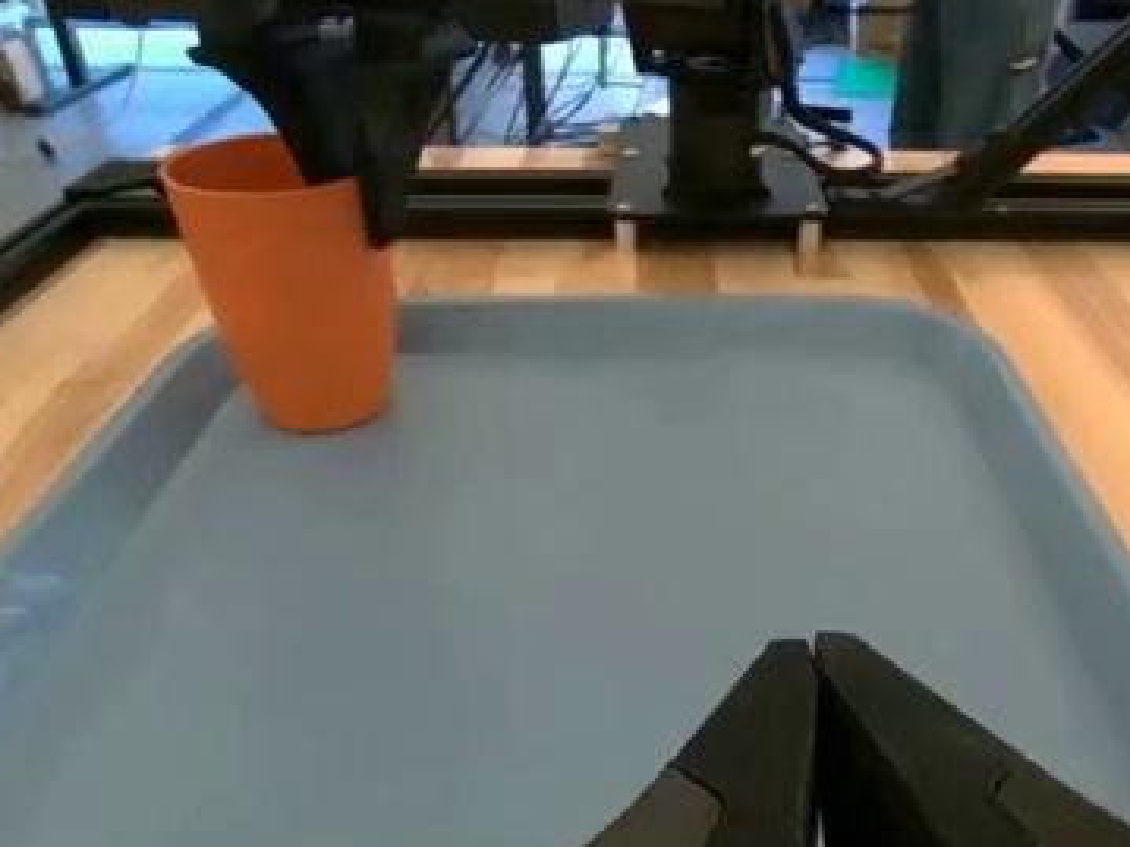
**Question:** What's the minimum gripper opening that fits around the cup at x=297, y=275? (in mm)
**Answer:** 65 mm

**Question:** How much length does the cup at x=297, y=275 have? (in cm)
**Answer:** 11.7 cm

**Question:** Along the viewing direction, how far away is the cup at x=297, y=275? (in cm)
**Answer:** 36.6 cm

